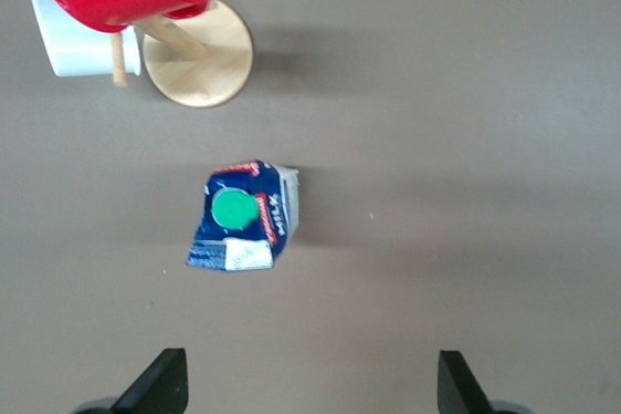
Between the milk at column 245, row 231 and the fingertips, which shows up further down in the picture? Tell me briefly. The fingertips are further down in the picture.
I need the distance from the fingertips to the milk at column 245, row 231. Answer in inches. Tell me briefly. 7.6 inches from the fingertips.
